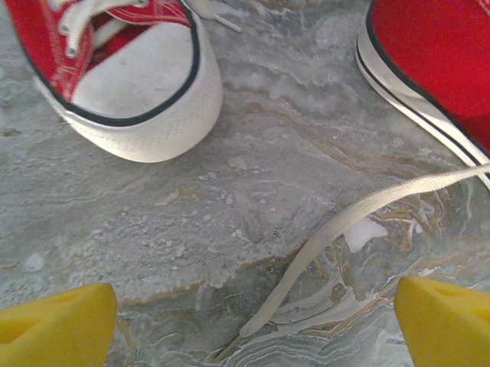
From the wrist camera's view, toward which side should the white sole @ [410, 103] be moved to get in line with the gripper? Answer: left
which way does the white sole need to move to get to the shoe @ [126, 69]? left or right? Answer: left
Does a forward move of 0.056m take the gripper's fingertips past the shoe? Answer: Nope.
